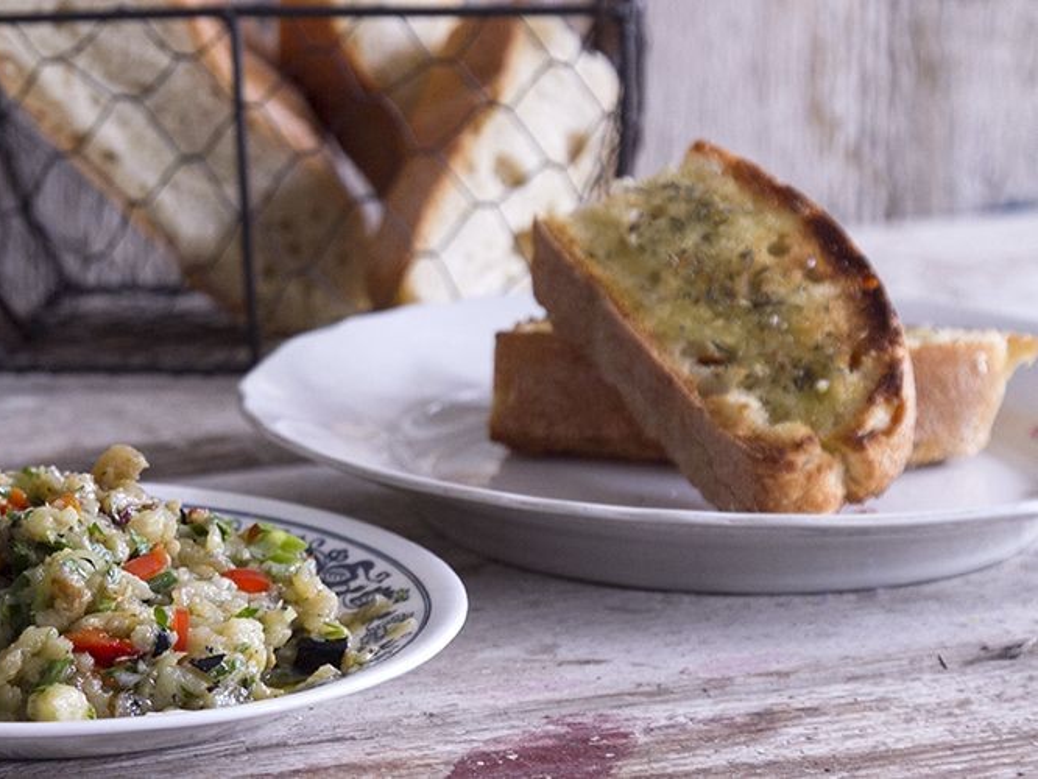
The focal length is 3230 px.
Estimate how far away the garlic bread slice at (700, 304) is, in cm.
83.3
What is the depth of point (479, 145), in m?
1.021
